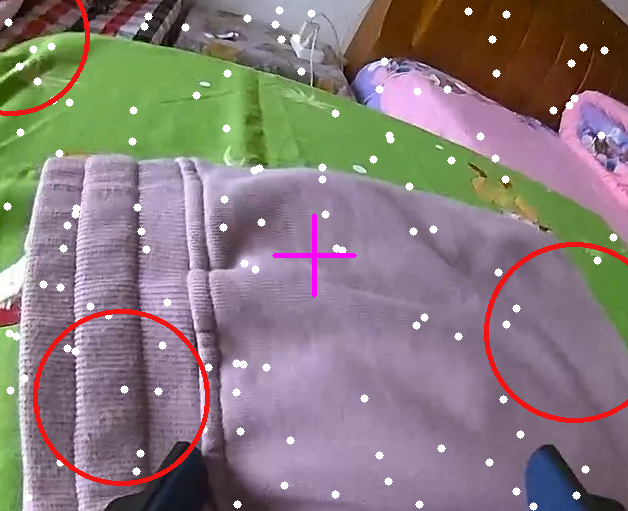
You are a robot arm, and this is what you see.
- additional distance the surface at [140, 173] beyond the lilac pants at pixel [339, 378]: 0.03 metres.
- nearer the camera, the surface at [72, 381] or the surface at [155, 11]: The surface at [72, 381].
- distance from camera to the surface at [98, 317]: 0.11 metres.
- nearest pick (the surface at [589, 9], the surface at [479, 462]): The surface at [479, 462].
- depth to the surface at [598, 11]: 1.40 metres.
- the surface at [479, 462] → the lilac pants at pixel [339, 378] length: 0.05 metres.
